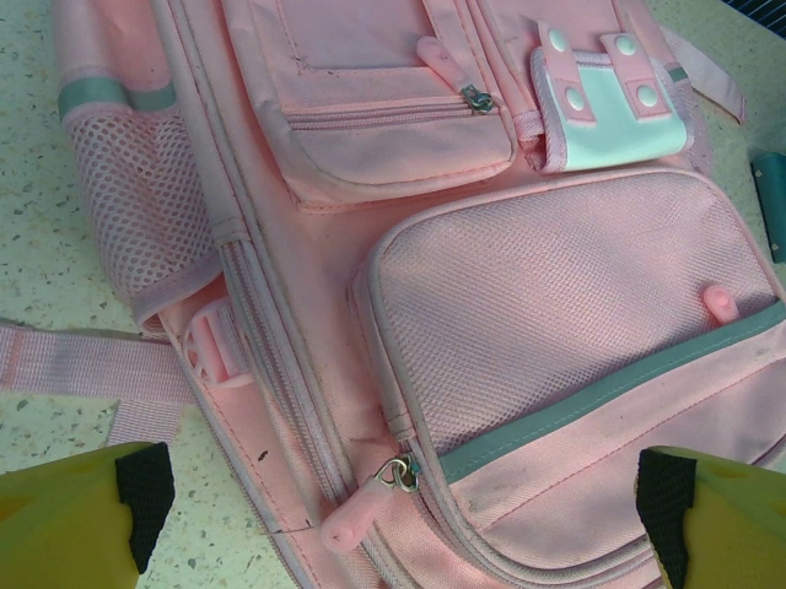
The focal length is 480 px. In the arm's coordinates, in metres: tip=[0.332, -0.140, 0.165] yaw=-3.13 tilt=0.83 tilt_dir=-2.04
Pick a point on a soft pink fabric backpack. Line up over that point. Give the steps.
Soft pink fabric backpack: at (424, 236)
Spot straight below the gripper: (290, 443)
Gap right in the image ≈ 0.041 m
Gap up in the image ≈ 0.076 m
Image right, in the arm's axes = (cos(yaw), sin(yaw)) = (cos(-3.13), sin(-3.13)) = (-1.000, -0.012)
Image up, in the arm's axes = (-sin(yaw), cos(yaw)) = (0.012, -1.000)
Move = gap right × image right + gap up × image up = 0.041 × (-1.000, -0.012) + 0.076 × (0.012, -1.000) = (-0.040, -0.076) m
New position = tip + move = (0.332, -0.140) + (-0.040, -0.076) = (0.292, -0.216) m
Length of the move = √((-0.040)² + (-0.076)²) = 0.086 m
Lined up before moving (within 0.02 m)? 0.086 ≥ 0.02, so no
